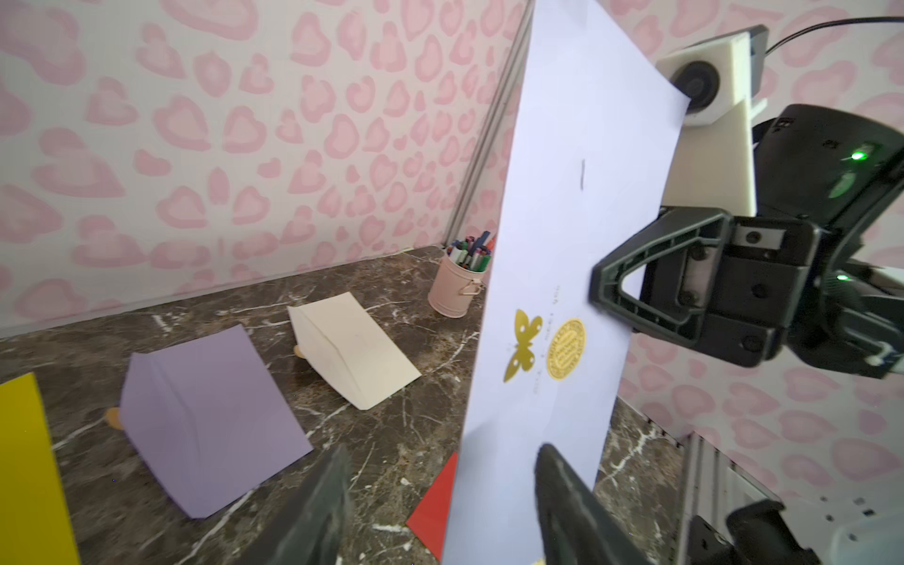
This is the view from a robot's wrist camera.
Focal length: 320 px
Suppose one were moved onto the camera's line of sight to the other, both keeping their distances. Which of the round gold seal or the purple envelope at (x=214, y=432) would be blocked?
the purple envelope

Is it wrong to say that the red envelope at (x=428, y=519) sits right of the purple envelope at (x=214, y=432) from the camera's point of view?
no

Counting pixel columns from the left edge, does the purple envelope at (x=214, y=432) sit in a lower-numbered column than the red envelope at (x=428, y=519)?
yes

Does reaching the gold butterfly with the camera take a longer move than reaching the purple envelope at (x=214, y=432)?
no

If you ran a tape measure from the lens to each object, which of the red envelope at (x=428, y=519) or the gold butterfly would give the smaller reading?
the gold butterfly

